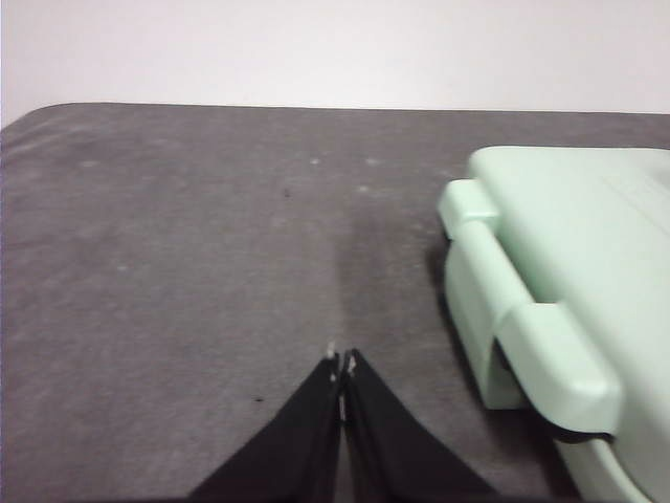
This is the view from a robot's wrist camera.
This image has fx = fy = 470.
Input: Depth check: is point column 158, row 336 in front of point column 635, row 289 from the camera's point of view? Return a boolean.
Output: False
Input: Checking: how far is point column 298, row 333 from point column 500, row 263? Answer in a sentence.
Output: From point column 298, row 333 to point column 500, row 263 it is 129 mm.
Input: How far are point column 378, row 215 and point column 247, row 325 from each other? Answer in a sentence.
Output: A straight line from point column 378, row 215 to point column 247, row 325 would be 174 mm long.
